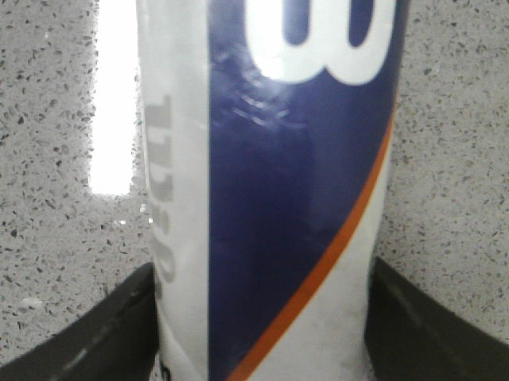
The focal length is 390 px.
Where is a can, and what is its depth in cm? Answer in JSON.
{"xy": [262, 190], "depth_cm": 7.4}
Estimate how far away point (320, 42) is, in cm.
6.8
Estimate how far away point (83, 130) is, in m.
0.157
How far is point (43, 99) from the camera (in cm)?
15.4
